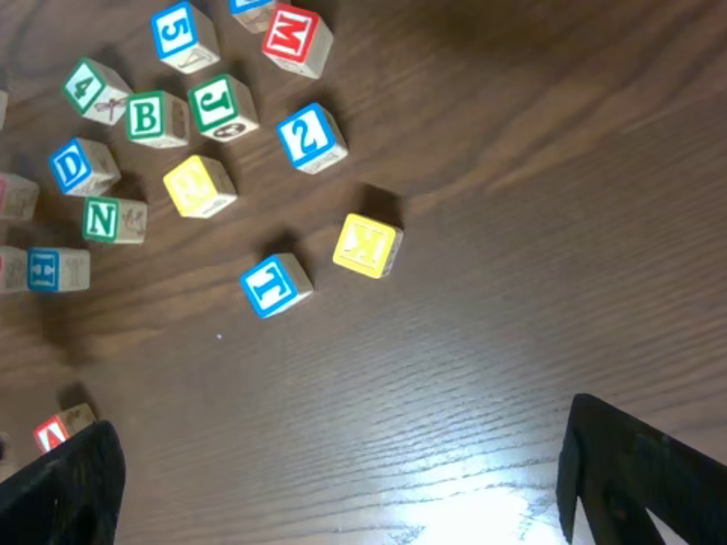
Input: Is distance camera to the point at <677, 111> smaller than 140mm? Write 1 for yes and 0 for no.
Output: 0
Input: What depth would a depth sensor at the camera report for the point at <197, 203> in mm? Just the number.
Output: 307
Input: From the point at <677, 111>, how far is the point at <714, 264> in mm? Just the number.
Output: 84
